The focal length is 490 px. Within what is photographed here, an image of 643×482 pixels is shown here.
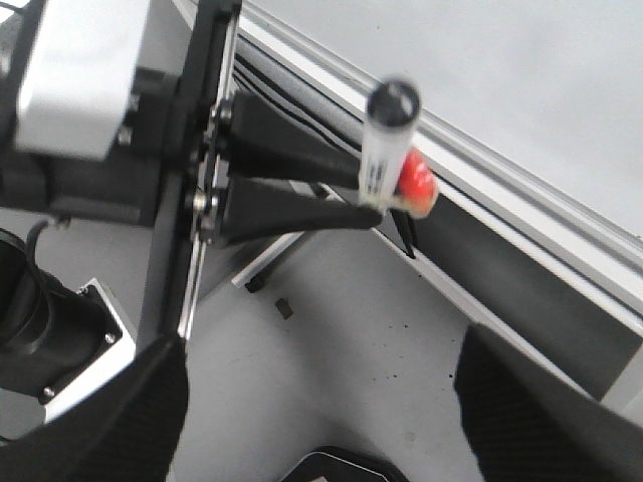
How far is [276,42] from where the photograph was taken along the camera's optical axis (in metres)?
0.542

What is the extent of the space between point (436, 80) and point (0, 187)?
0.250m

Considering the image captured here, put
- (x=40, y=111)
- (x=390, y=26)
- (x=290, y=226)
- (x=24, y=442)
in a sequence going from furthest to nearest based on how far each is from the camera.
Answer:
1. (x=390, y=26)
2. (x=290, y=226)
3. (x=40, y=111)
4. (x=24, y=442)

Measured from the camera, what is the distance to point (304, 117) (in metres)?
0.631

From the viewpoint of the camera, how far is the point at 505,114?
0.284m

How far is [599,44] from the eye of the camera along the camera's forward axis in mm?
200

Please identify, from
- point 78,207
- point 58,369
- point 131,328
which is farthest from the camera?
point 131,328

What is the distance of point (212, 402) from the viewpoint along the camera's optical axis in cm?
119.4

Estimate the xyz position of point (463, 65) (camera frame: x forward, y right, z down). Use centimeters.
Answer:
(28.3, 7.9, -9.4)

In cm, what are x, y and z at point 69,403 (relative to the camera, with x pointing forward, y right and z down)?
(43.9, -22.6, 15.3)

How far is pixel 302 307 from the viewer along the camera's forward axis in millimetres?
1238

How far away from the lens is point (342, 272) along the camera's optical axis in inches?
49.27

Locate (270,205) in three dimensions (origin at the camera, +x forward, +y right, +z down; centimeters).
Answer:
(18.8, -2.1, -1.0)

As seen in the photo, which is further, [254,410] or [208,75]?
[254,410]

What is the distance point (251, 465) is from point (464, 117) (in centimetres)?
99.6

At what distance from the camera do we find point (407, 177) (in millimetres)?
186

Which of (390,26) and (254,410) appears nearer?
(390,26)

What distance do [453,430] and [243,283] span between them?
0.602m

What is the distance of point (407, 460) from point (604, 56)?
94.1 centimetres

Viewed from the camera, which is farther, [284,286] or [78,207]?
[284,286]

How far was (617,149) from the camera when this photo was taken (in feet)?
0.764

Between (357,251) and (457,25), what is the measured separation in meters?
1.017

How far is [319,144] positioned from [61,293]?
1.060 feet
